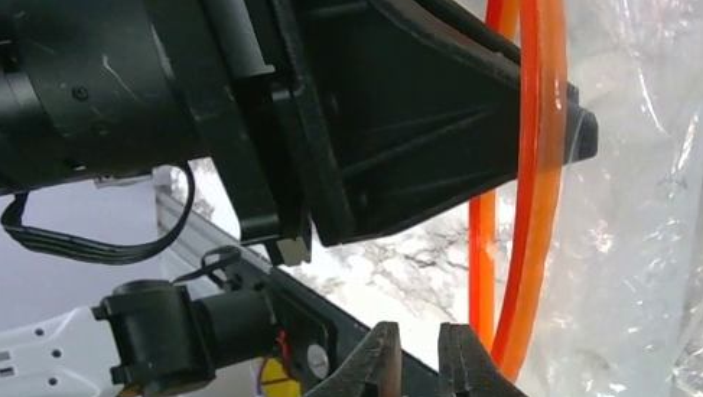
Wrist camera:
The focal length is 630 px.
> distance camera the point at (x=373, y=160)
Around 16.6 cm
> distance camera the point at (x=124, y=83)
Around 15.0 cm
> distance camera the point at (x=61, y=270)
Around 75.5 cm
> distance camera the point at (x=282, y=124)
Around 15.1 cm
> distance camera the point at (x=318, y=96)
Around 14.9 cm
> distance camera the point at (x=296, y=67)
Around 14.3 cm
